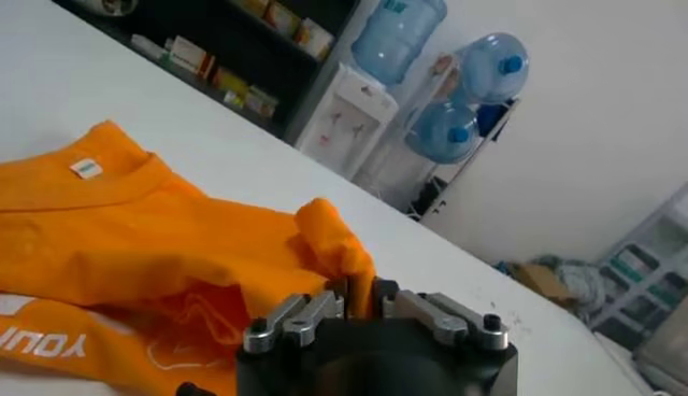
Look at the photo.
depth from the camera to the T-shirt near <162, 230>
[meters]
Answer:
Approx. 0.264 m.
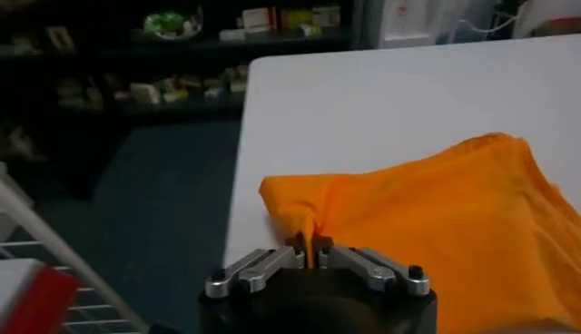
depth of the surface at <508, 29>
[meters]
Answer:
Approx. 1.595 m.
